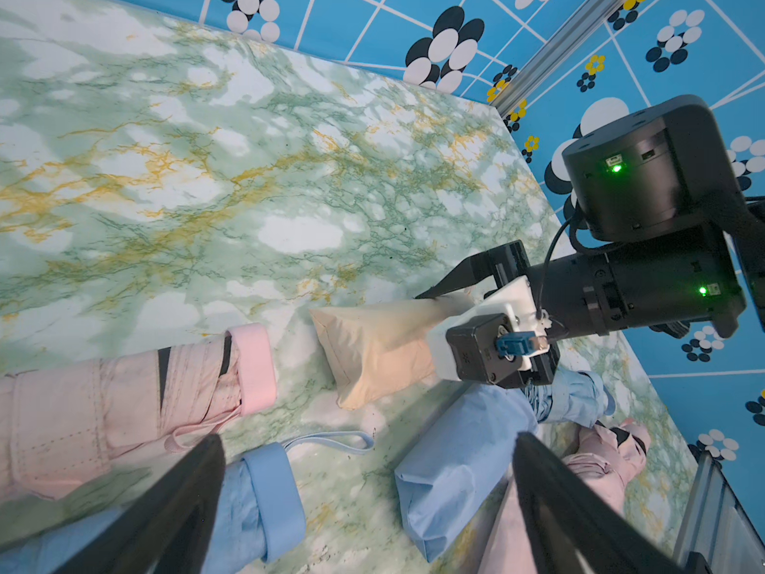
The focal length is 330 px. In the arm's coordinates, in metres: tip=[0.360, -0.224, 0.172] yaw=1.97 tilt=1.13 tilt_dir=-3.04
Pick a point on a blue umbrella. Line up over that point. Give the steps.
Blue umbrella: pixel (264, 496)
Where the gripper would land: (244, 471)
Gap right in the picture ≈ 0.012 m
Gap up in the picture ≈ -0.012 m
Picture right, in the arm's axes = (cos(yaw), sin(yaw)) = (cos(1.97), sin(1.97)) = (-0.389, 0.921)
Picture up, in the arm's axes = (-sin(yaw), cos(yaw)) = (-0.921, -0.389)
Move = gap right · picture right + gap up · picture up = 0.012 · (-0.389, 0.921) + (-0.012) · (-0.921, -0.389) = (0.006, 0.016) m
Goal = tip + move = (0.360, -0.224) + (0.006, 0.016) = (0.366, -0.208) m
Distance to move = √(0.006² + 0.016²) = 0.017 m
Already lined up (within 0.02 m)? 0.017 < 0.02, so yes
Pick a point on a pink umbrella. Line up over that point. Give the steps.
Pink umbrella: pixel (108, 395)
Where the gripper would land: (244, 471)
Gap right in the picture ≈ -0.076 m
Gap up in the picture ≈ 0.029 m
Picture right, in the arm's axes = (cos(yaw), sin(yaw)) = (cos(1.97), sin(1.97)) = (-0.389, 0.921)
Picture up, in the arm's axes = (-sin(yaw), cos(yaw)) = (-0.921, -0.389)
Move = gap right · picture right + gap up · picture up = -0.076 · (-0.389, 0.921) + 0.029 · (-0.921, -0.389) = (0.003, -0.081) m
Goal = tip + move = (0.360, -0.224) + (0.003, -0.081) = (0.363, -0.305) m
Distance to move = √(0.003² + (-0.081)²) = 0.081 m
Already lined up (within 0.02 m)? 0.081 ≥ 0.02, so no
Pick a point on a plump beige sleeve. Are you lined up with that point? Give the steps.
Plump beige sleeve: pixel (374, 344)
Where the gripper would land: (244, 471)
Gap right in the picture ≈ 0.075 m
Gap up in the picture ≈ 0.077 m
Picture right, in the arm's axes = (cos(yaw), sin(yaw)) = (cos(1.97), sin(1.97)) = (-0.389, 0.921)
Picture up, in the arm's axes = (-sin(yaw), cos(yaw)) = (-0.921, -0.389)
Move = gap right · picture right + gap up · picture up = 0.075 · (-0.389, 0.921) + 0.077 · (-0.921, -0.389) = (-0.100, 0.039) m
Goal = tip + move = (0.360, -0.224) + (-0.100, 0.039) = (0.260, -0.185) m
Distance to move = √((-0.100)² + 0.039²) = 0.107 m
Lined up (within 0.02 m)? 0.107 ≥ 0.02, so no
